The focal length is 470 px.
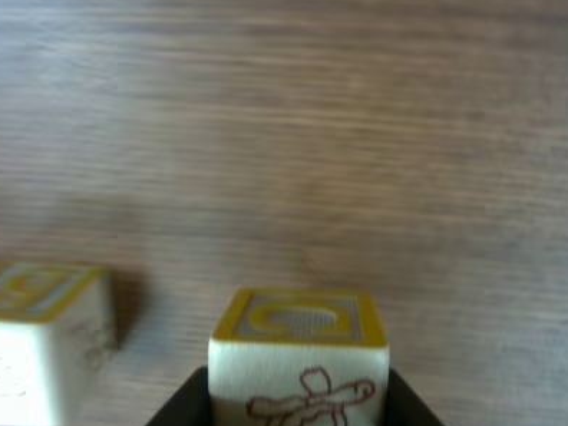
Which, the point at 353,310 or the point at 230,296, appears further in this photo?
the point at 230,296

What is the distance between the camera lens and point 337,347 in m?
0.076

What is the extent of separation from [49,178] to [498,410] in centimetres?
13.9

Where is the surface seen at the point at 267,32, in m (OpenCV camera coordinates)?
(-0.004, -0.040, 0.104)

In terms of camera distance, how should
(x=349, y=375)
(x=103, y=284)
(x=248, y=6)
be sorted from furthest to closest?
(x=103, y=284), (x=248, y=6), (x=349, y=375)

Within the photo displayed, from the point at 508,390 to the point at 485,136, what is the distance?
7.3 centimetres

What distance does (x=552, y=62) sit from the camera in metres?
0.099

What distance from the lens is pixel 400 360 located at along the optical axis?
12.8cm

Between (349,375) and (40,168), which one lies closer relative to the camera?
(349,375)

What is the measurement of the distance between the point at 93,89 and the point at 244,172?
41 mm

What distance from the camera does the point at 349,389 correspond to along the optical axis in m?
0.077

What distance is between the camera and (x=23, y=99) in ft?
0.379

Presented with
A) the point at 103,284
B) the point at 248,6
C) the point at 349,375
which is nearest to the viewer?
the point at 349,375

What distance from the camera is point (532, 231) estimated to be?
112mm

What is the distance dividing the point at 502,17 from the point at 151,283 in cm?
10.8

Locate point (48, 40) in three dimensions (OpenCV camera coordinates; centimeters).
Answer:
(-5.5, -4.0, 11.0)

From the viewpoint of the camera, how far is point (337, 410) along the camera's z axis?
0.254 feet

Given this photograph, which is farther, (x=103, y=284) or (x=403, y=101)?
(x=103, y=284)

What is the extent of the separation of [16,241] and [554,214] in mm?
140

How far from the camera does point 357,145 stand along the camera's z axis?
11.0cm

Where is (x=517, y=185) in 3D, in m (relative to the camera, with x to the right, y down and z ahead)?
(0.056, -0.006, 0.109)

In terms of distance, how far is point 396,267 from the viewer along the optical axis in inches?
4.69

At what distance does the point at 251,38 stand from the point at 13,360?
90 millimetres
